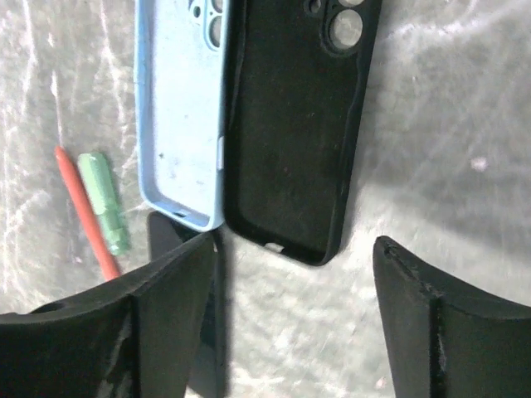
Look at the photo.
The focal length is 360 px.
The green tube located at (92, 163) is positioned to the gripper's left.
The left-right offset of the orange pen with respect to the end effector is 20.2cm left.
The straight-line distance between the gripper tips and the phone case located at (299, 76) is 8.2cm.
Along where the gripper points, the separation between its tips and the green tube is 11.6cm.
